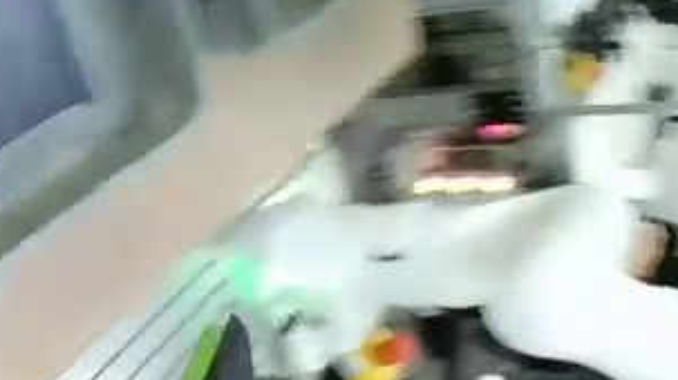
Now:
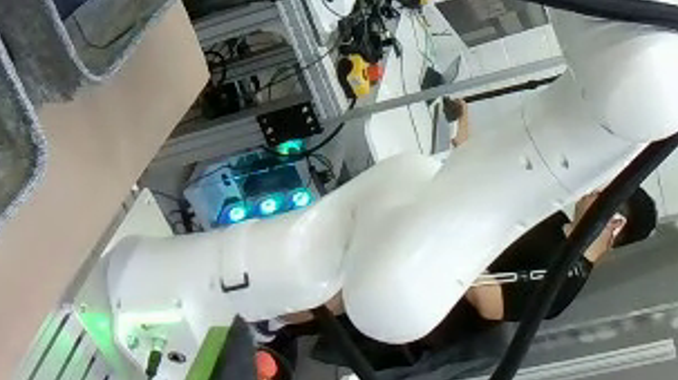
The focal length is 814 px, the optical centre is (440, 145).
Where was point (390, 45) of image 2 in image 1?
[614, 49]
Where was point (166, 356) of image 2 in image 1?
[306, 318]
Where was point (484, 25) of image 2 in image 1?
out of view
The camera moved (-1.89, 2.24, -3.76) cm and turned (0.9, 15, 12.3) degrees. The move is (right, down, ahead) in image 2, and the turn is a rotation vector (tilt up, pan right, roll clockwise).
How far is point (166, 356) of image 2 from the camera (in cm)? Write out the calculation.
Match in image 1: (306, 318)
Lens distortion: too large to triangulate
Depth ≈ 87.6 cm
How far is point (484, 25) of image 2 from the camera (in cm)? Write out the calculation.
Match in image 1: out of view, so can't triangulate
Depth ≈ 296.6 cm
